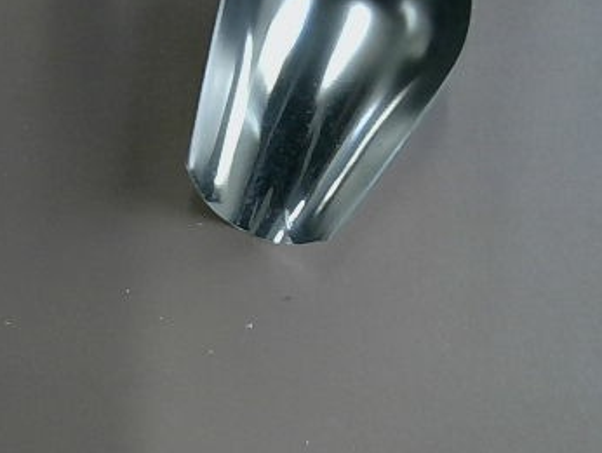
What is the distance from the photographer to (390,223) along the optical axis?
0.36 metres

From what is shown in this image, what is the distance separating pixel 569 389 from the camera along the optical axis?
363 millimetres

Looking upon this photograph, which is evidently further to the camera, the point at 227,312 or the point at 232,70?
the point at 227,312

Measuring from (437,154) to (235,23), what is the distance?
0.348 feet

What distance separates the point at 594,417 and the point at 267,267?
16.2 centimetres

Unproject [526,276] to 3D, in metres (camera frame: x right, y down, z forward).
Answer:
(0.101, 0.022, 0.364)

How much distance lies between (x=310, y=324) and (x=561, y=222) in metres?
0.12

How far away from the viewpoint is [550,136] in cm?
36.8

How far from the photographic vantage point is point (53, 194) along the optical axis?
35.1cm

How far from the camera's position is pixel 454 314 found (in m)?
0.36

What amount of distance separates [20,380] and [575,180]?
0.26m

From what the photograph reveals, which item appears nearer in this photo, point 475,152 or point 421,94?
point 421,94

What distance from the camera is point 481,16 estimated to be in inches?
14.48

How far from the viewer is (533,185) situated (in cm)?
36.6

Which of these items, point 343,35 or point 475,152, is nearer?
point 343,35

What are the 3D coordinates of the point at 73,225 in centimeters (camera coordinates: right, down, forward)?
(-10.0, 0.0, 35.1)

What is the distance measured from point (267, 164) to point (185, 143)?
0.04 metres

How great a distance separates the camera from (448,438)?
1.173ft

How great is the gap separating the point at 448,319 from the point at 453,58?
4.46 inches

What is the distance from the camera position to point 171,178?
35.5cm

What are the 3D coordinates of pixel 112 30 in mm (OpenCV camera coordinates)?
(-83, -86, 357)
